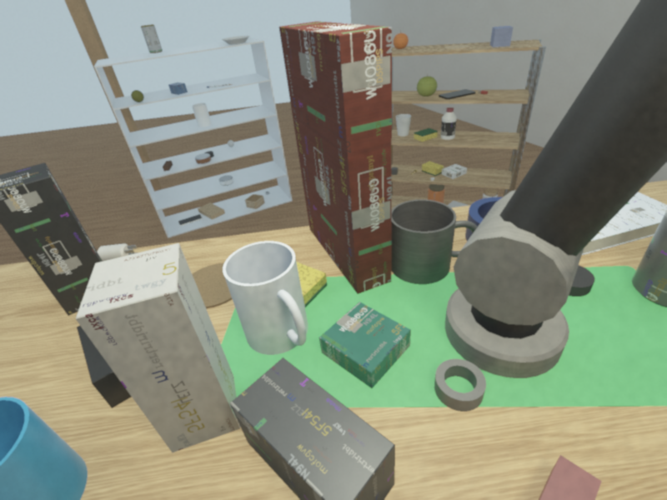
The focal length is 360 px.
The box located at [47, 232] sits 0.477 metres from the camera.
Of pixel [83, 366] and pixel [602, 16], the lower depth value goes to pixel [83, 366].
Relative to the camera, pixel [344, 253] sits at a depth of 0.514 metres.
